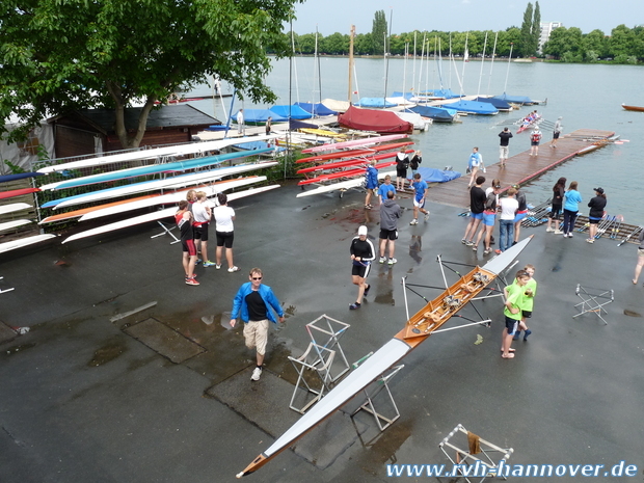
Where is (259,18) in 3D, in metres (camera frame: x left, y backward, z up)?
(1.76, -13.33, 6.25)

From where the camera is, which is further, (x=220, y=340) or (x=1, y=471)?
(x=220, y=340)

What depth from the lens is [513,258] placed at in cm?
1021

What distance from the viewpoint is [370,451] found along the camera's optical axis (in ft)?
19.9

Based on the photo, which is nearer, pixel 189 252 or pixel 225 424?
pixel 225 424

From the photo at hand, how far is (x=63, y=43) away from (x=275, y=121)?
29.1 metres

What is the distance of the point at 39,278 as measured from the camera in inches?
424

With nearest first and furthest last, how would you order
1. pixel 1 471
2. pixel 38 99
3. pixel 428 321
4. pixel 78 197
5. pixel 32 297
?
pixel 1 471 < pixel 428 321 < pixel 32 297 < pixel 78 197 < pixel 38 99

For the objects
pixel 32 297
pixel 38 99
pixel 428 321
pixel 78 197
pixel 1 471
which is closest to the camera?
pixel 1 471

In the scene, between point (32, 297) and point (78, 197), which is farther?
point (78, 197)

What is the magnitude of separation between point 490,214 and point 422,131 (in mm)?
33959

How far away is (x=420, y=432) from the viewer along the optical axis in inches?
252

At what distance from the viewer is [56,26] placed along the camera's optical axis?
11781 mm

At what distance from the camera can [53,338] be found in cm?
852

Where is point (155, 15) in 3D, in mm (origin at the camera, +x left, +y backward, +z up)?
(4474, -12773, 6077)

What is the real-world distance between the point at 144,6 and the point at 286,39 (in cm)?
495

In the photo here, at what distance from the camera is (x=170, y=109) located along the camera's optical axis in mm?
20422

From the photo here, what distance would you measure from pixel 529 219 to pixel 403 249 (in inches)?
201

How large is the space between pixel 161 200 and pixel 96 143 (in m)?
5.11

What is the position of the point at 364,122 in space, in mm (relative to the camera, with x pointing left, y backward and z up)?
(-2420, -27375, 6870)

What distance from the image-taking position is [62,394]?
279 inches

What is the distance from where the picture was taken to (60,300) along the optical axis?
9836 mm

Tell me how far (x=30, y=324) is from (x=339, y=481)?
669 cm
